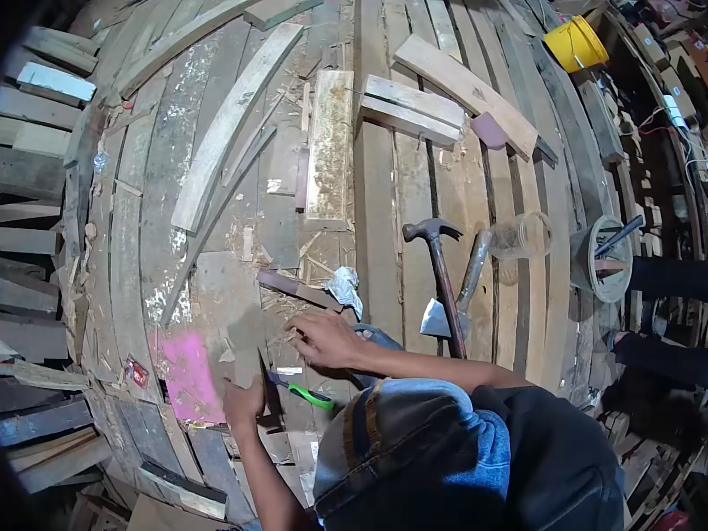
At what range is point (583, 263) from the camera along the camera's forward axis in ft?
2.056

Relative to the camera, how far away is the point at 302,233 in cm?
65.9

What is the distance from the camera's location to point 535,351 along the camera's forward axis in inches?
24.24

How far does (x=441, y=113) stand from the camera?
20.65 inches

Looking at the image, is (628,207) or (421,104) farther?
(628,207)

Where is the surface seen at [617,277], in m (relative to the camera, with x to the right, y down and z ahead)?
(0.909, 0.047, 0.610)

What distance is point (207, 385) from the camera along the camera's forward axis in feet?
2.066

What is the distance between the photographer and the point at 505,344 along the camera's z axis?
594 millimetres

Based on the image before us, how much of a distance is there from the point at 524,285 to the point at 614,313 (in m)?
0.553

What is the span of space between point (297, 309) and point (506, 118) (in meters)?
0.748

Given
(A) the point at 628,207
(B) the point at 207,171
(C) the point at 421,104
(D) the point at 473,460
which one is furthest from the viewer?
(A) the point at 628,207

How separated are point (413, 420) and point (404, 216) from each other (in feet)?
1.554

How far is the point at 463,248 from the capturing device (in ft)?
1.916

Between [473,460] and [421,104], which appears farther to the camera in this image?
[421,104]

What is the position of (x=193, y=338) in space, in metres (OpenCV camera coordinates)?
(-0.440, 0.194, 0.626)

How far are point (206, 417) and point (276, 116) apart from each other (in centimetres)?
88.2

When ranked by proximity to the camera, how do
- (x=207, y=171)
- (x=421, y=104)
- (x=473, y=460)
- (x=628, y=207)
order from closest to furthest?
(x=473, y=460)
(x=421, y=104)
(x=207, y=171)
(x=628, y=207)

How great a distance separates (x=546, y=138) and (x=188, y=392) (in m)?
1.430

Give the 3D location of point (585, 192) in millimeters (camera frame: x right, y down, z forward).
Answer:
(884, -283, 736)

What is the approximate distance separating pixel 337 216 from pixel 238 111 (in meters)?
0.410

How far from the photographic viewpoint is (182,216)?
1.933 ft

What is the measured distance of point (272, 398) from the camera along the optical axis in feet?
2.110

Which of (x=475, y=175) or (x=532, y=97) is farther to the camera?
(x=532, y=97)
